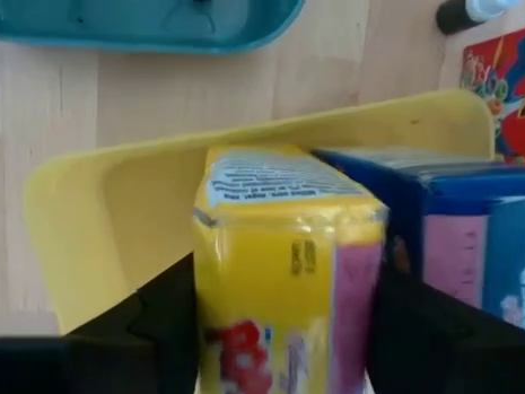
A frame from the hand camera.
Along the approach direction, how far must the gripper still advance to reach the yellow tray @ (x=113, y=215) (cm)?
approx. 9.2cm
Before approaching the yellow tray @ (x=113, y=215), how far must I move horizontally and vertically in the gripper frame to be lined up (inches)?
3.3in left / 0.9in down
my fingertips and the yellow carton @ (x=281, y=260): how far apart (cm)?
approx. 3.8cm
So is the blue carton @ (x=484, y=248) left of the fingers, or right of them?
right
